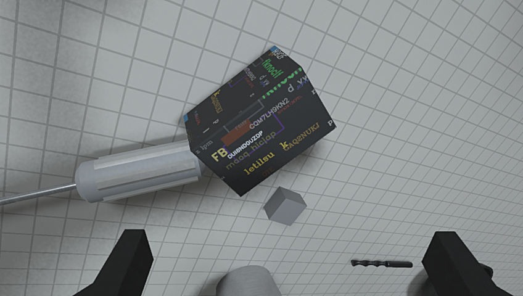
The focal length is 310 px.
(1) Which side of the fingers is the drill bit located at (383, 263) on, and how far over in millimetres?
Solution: Right: 109 millimetres
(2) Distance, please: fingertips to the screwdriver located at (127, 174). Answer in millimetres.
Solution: 86 millimetres
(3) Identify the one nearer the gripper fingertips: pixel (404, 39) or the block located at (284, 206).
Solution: The block located at (284, 206)
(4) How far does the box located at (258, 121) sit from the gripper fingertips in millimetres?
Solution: 55 millimetres
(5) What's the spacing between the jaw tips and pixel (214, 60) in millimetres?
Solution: 96 millimetres
